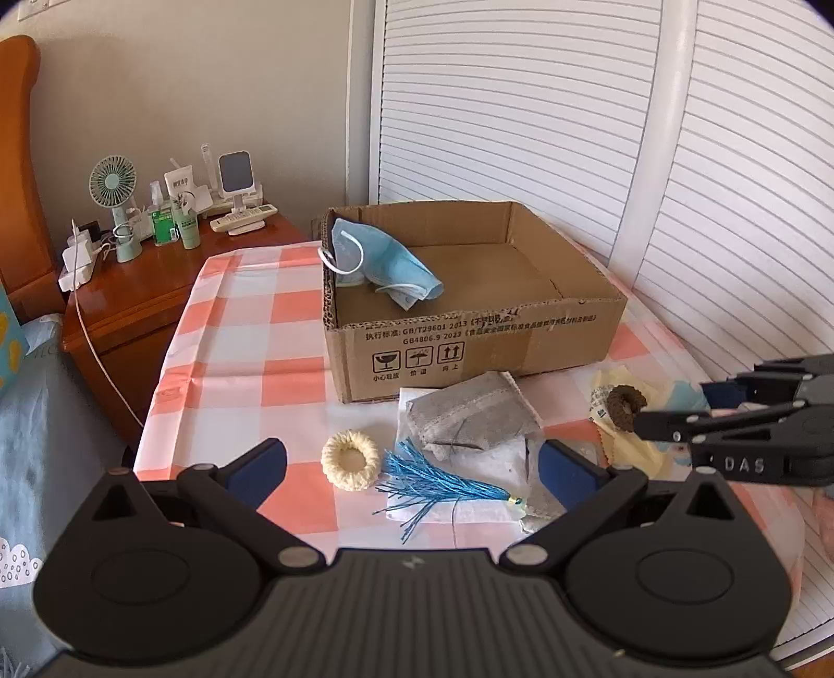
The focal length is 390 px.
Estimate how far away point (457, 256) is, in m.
0.487
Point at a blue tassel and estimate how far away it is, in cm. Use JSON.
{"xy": [412, 481], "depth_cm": 25.4}
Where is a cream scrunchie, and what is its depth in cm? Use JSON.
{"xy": [352, 481], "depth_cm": 24.6}
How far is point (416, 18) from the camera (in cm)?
65.5
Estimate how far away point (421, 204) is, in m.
0.467
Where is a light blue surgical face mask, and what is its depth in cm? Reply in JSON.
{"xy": [360, 245], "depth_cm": 32.3}
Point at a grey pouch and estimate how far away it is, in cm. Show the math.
Position in the image: (482, 413)
Edges: (411, 436), (524, 398)
Size in pixels = √((524 - 411)² + (436 - 398)²) = 119 px
Physical size ≈ 9.2 cm
Depth = focal length × physical size / size in pixels = 390 × 9.2 / 119 = 30.2 cm
